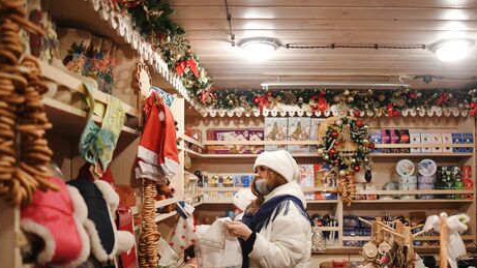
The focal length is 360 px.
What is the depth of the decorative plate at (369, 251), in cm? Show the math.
Opposite edges: (370, 241), (370, 259)
Actual span: about 10.3 cm
Span in pixels = 259 - 241 = 18 px
Distance = focal length * actual span / span in pixels = 360 * 10.3 / 18 = 206.0 cm
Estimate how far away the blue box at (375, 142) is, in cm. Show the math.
Opposite edges: (375, 129), (377, 152)
Actual span: about 24.7 cm
Span in pixels = sqrt((377 - 375)^2 + (152 - 129)^2) = 23 px
Distance = focal length * actual span / span in pixels = 360 * 24.7 / 23 = 386.6 cm
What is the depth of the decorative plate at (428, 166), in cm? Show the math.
Opposite edges: (417, 167), (437, 167)
Actual span: about 20.6 cm
Span in pixels = 437 - 417 = 20 px
Distance = focal length * actual span / span in pixels = 360 * 20.6 / 20 = 370.8 cm
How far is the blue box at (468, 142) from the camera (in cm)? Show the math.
Opposite edges: (467, 132), (469, 152)
Actual span: about 20.5 cm
Span in pixels = sqrt((469 - 467)^2 + (152 - 132)^2) = 20 px
Distance = focal length * actual span / span in pixels = 360 * 20.5 / 20 = 369.0 cm
